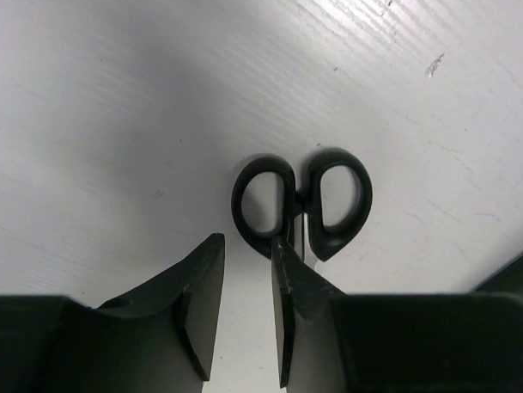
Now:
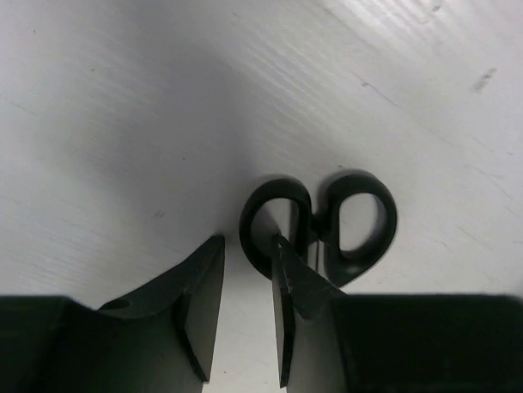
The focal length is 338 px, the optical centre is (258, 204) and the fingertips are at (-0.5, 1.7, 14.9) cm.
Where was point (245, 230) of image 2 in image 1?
[236, 206]
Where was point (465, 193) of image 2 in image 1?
[430, 167]
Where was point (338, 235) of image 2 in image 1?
[321, 210]
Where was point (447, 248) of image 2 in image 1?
[420, 221]
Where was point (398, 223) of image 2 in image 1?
[373, 197]
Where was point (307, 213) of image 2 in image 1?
[291, 190]
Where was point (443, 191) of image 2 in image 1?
[411, 165]
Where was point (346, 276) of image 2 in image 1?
[330, 249]
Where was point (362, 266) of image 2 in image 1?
[344, 239]
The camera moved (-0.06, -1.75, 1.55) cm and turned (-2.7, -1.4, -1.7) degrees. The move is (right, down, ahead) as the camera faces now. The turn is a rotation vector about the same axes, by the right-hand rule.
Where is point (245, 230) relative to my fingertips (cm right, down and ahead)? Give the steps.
Same point in image 1: (236, 206)
Lens distortion: small
With the camera's turn undone = (236, 206) rotated by (2.7, 1.4, 1.7) degrees = (244, 190)
Disparity in y = 190 − 230 = -40 px
Pixels from centre = 190 − 204 = -14 px
Depth = (focal length × move down − pixels from centre × move ahead) ÷ disparity = (338 × (-1.75) − (-14) × 1.55) ÷ (-40) = (-591.5 − (-21.7)) ÷ (-40) = -569.8 ÷ (-40) = 14.2 cm
Right of the camera = (x − centre x) × depth ÷ focal length = (245 − 258) × 14.2 ÷ 338 = -0.5 cm
Down from the camera = (y − centre y) × depth ÷ focal length = (230 − 204) × 14.2 ÷ 338 = 1.1 cm
Offset = (right, down, depth) − fingertips = (-0.5, 1.1, 14.2) − (-0.5, 1.7, 14.9) = (0.0, -0.6, -0.7) cm
Is that point where the fingertips would close? yes
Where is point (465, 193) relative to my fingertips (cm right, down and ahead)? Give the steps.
Same point in image 1: (430, 167)
Lens distortion: small
With the camera's turn undone = (430, 167) rotated by (2.7, 1.4, 1.7) degrees = (443, 156)
Disparity in y = 156 − 193 = -37 px
Pixels from centre = 156 − 204 = -48 px
Depth = (focal length × move down − pixels from centre × move ahead) ÷ disparity = (338 × (-1.75) − (-48) × 1.55) ÷ (-37) = (-591.5 − (-74.4)) ÷ (-37) = -517.1 ÷ (-37) = 14.0 cm
Right of the camera = (x − centre x) × depth ÷ focal length = (465 − 258) × 14.0 ÷ 338 = 8.6 cm
Down from the camera = (y − centre y) × depth ÷ focal length = (193 − 204) × 14.0 ÷ 338 = -0.5 cm
Offset = (right, down, depth) − fingertips = (8.6, -0.5, 14.0) − (-0.5, 1.7, 14.9) = (9.1, -2.2, -0.9) cm
Is that point where the fingertips would close? no
